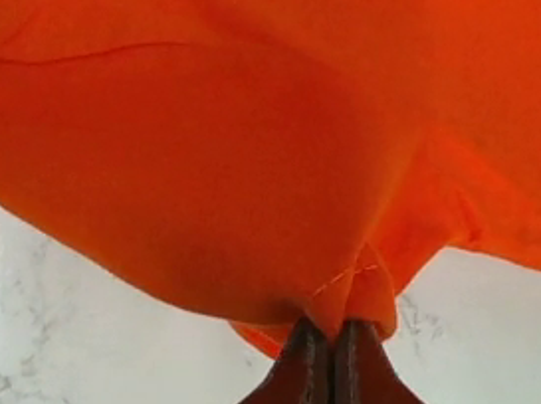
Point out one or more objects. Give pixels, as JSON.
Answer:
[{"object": "cloth", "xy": [292, 115]}]

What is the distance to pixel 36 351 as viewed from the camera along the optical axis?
0.986 feet

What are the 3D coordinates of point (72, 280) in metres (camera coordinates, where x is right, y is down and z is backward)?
(-0.075, 0.030, -0.302)

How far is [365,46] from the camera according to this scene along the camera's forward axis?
30.4 cm

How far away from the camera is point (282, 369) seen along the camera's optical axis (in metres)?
0.114

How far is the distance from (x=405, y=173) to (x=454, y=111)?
32 mm

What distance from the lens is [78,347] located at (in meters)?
0.303

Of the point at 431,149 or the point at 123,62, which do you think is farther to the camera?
the point at 431,149

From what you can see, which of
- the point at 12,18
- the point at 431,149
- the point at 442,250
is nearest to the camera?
the point at 12,18

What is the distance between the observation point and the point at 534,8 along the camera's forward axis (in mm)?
320

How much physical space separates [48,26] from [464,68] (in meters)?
0.158

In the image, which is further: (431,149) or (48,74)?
(431,149)

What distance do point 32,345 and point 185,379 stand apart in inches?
2.33

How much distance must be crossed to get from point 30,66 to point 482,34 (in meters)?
0.174

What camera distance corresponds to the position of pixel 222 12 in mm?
290

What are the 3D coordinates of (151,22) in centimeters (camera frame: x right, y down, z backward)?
(-4.2, -6.4, -28.7)

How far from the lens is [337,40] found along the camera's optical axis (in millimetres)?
302

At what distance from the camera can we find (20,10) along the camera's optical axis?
0.908 ft
